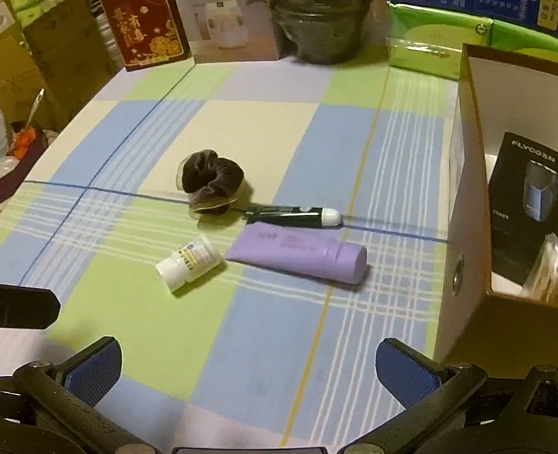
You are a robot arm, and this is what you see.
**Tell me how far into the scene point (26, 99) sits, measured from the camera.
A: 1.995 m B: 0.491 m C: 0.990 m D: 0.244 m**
C

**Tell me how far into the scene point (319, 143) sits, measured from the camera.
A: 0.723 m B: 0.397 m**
B

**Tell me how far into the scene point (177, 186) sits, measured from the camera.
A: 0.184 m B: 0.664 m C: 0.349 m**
C

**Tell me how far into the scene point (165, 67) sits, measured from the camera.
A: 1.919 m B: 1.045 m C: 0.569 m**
C

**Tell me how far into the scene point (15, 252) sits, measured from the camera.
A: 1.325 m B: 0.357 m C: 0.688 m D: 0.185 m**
B

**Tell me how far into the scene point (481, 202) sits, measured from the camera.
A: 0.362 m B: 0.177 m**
B

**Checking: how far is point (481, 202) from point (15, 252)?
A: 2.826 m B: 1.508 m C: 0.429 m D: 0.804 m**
C

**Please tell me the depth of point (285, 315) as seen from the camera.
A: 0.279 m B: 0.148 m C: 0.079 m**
A

